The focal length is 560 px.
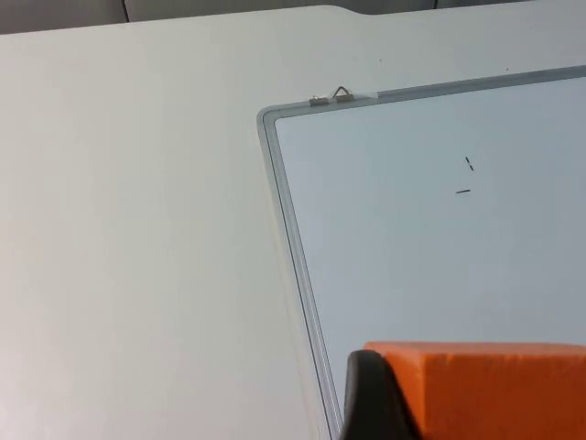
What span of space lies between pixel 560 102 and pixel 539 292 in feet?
0.751

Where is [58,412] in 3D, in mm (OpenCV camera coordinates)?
(-166, 127, 396)

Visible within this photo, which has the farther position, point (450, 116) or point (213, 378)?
point (450, 116)

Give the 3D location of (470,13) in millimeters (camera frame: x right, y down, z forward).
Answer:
(205, -255, 668)

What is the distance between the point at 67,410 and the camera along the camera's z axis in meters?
0.397

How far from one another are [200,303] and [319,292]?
9.5 cm

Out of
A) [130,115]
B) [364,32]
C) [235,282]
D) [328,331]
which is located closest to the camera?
[328,331]

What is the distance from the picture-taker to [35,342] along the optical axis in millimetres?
426

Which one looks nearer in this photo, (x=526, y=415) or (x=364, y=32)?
(x=526, y=415)

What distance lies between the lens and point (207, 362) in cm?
41.6

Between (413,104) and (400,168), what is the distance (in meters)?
0.088

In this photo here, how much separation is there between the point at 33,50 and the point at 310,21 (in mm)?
313

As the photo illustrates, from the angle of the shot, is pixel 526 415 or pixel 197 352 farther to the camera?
pixel 197 352

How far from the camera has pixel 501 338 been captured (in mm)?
423

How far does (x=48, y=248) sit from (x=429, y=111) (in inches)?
14.85

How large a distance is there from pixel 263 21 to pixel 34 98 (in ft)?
0.873

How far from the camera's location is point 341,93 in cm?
58.5

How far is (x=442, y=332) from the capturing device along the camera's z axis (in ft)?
1.398

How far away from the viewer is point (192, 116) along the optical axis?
0.567 m

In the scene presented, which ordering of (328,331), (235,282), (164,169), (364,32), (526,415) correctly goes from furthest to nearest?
(364,32) > (164,169) > (235,282) > (328,331) > (526,415)

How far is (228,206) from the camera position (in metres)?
0.501

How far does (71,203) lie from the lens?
50.3 cm

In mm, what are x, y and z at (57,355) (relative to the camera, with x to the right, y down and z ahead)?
(-177, 93, 420)
